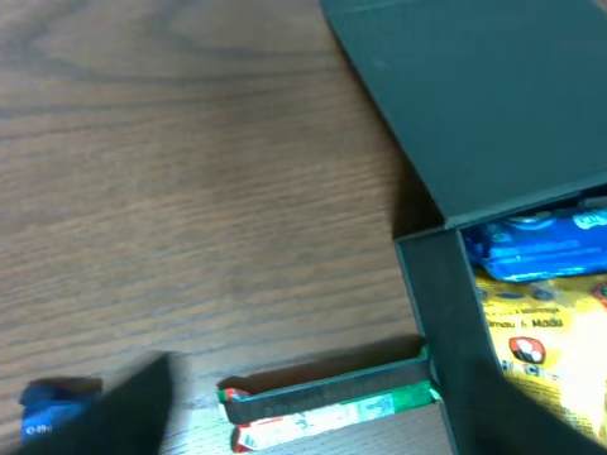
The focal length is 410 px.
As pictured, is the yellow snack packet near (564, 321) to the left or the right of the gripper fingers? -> right
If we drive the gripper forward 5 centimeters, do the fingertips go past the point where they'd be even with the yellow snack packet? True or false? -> false
